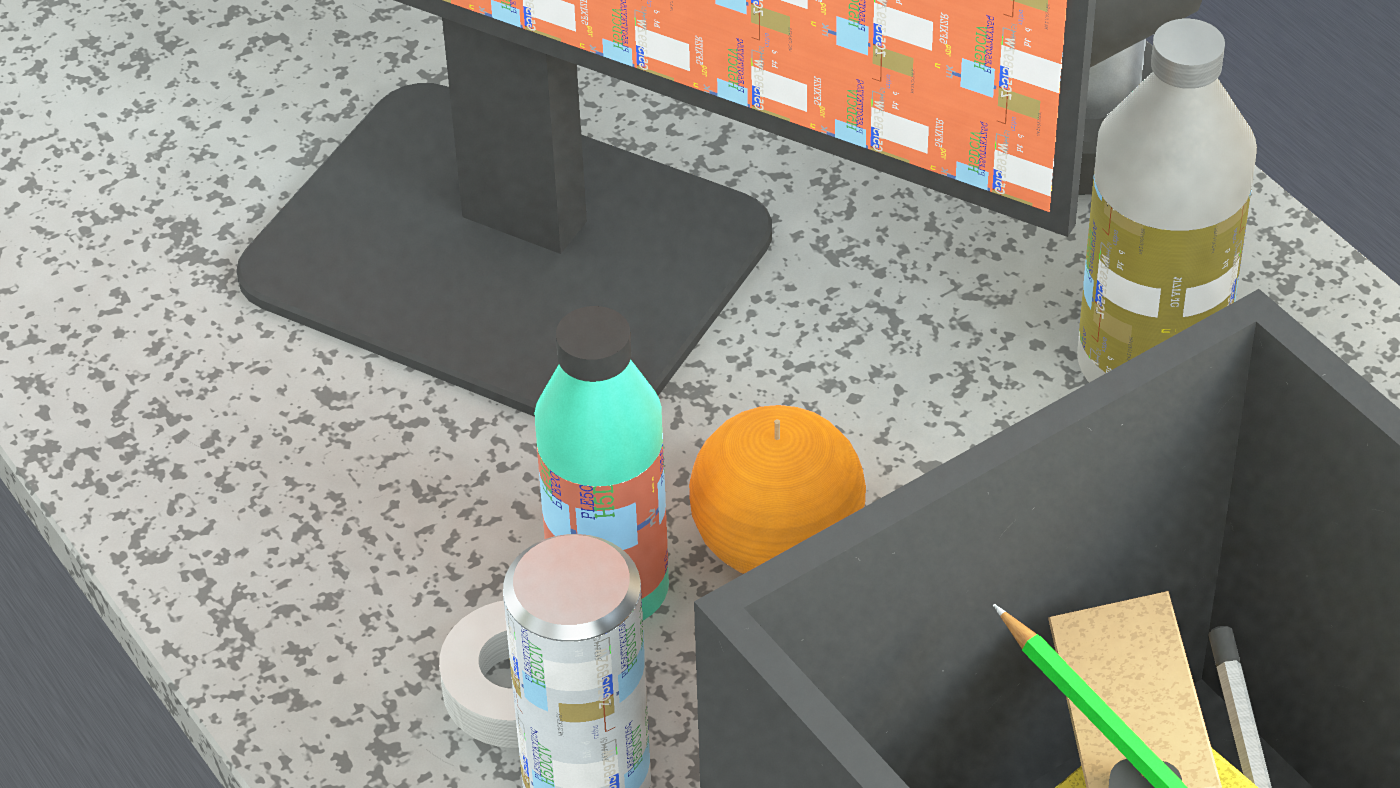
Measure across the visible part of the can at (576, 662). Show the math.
Real span ≈ 5.3 cm
Edges: (510, 666), (644, 659)
Span in pixels = sqrt((644 - 510)^2 + (666 - 659)^2) = 134 px
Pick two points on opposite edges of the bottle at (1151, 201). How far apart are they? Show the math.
Real span ≈ 6.7 cm
Edges: (1092, 195), (1247, 211)
Span in pixels = sqrt((1247 - 1092)^2 + (211 - 195)^2) = 156 px
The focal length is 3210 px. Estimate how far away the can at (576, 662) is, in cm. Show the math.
Distance from the camera = focal length * real span / span in pixels = 3210 * 5.3 / 134 = 127.0 cm
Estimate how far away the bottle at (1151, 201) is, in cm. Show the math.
Distance from the camera = focal length * real span / span in pixels = 3210 * 6.7 / 156 = 137.9 cm
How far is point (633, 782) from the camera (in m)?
1.30
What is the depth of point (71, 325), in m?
1.52
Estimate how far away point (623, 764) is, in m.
1.29
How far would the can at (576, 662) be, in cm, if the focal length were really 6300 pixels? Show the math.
Distance from the camera = focal length * real span / span in pixels = 6300 * 5.3 / 134 = 249.2 cm
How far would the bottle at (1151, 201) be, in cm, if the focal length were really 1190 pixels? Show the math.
Distance from the camera = focal length * real span / span in pixels = 1190 * 6.7 / 156 = 51.1 cm
